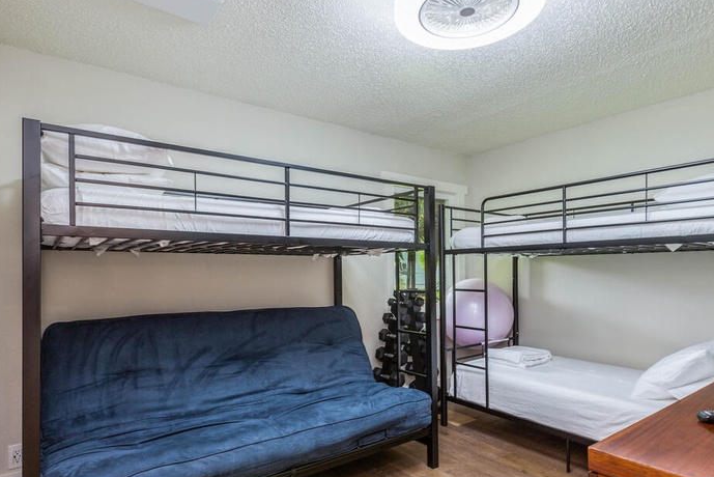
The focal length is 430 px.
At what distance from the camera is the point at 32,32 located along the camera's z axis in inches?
86.2

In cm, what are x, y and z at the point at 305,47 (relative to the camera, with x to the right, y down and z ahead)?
(-27, -101, 234)

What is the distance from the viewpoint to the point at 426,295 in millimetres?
2705

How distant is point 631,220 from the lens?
230 centimetres

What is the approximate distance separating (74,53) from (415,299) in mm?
2700

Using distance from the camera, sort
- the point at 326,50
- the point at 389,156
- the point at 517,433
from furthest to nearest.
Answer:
the point at 389,156
the point at 517,433
the point at 326,50

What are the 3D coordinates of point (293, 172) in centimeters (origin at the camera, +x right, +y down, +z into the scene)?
(-47, -48, 321)

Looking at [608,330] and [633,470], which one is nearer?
[633,470]

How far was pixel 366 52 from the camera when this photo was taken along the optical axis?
7.82 feet

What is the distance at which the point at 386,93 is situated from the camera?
9.55 feet

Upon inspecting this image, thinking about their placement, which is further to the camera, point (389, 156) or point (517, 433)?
point (389, 156)

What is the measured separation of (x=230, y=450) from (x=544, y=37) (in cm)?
246

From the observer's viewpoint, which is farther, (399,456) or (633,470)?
(399,456)

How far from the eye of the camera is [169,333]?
2.38 metres

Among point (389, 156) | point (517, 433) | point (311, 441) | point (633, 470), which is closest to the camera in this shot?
point (633, 470)

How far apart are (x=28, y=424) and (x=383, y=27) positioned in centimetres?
225

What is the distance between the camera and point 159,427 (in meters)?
2.01

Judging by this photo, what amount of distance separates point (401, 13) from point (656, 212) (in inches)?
66.0

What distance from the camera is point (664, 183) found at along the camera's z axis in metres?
3.00

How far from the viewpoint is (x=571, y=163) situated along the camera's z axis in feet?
11.6

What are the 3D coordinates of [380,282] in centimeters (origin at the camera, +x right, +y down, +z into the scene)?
(21, 39, 366)

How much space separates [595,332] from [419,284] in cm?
146

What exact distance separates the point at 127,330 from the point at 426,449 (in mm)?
1977
